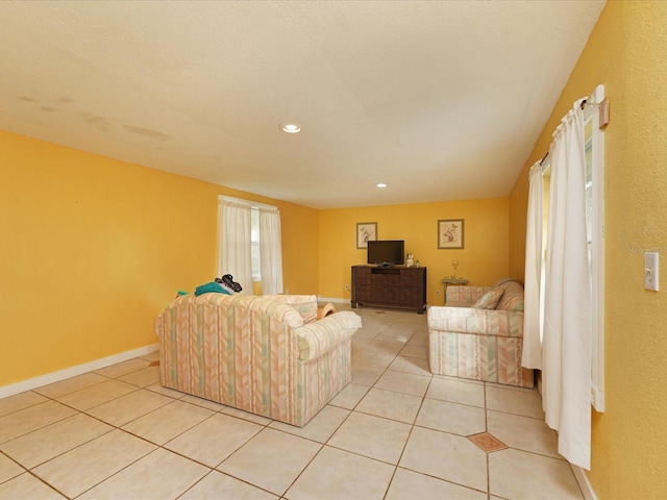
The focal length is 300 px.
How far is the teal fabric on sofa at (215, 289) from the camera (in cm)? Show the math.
Edge pixels: (193, 294), (231, 292)
Physical size ≈ 32.9 cm
Apparent size = sqrt((231 - 193)^2 + (294 - 292)^2) = 38 px
Distance = focal length * physical size / apparent size = 300 * 32.9 / 38 = 259.7 cm
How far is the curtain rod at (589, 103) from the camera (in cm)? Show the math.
Edge pixels: (579, 107), (601, 101)
Physical size ≈ 10.6 cm
Apparent size = sqrt((601 - 579)^2 + (107 - 101)^2) = 23 px
Distance = focal length * physical size / apparent size = 300 * 10.6 / 23 = 138.3 cm
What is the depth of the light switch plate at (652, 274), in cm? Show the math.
Edge pixels: (652, 251), (651, 291)
Physical size ≈ 13.2 cm
Apparent size = sqrt((652 - 651)^2 + (291 - 251)^2) = 40 px
Distance = focal length * physical size / apparent size = 300 * 13.2 / 40 = 99.0 cm
